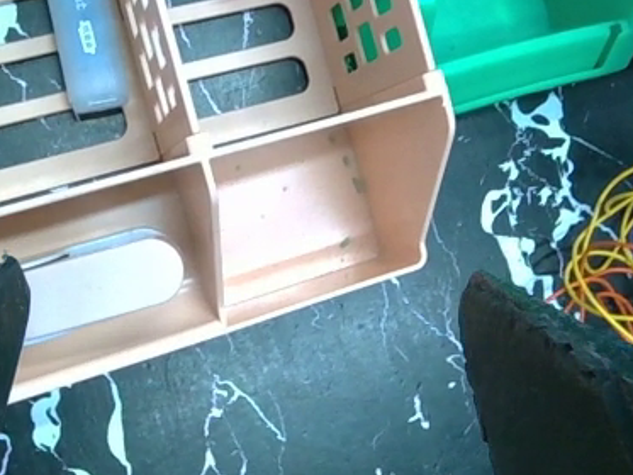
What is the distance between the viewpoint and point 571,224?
360mm

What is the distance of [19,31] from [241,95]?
0.094 m

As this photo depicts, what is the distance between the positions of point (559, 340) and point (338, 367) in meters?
0.226

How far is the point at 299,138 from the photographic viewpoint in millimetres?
313

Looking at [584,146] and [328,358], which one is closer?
[328,358]

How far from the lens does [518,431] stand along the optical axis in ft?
0.394

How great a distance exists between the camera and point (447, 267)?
34.1 centimetres

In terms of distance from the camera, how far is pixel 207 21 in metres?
0.302

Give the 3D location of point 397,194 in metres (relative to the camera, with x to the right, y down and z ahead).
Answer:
(0.031, -0.017, 0.292)

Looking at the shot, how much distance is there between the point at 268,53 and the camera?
12.08 inches

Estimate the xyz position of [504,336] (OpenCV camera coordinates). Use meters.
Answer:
(0.030, 0.016, 0.125)

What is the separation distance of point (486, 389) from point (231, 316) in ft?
0.519

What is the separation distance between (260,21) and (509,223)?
0.485 ft

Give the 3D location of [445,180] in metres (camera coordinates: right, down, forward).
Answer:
(0.058, -0.026, 0.339)

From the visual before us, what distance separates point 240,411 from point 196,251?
8.0 cm

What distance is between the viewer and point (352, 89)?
0.298 meters

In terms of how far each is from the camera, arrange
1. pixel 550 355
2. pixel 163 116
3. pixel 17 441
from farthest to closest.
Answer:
pixel 17 441, pixel 163 116, pixel 550 355

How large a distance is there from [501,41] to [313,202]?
0.118 m

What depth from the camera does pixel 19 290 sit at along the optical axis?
0.142 meters

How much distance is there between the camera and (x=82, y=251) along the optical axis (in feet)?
0.780

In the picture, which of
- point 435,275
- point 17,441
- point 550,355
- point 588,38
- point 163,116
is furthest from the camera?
point 435,275

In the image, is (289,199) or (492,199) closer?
(289,199)

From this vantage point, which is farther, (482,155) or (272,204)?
(482,155)
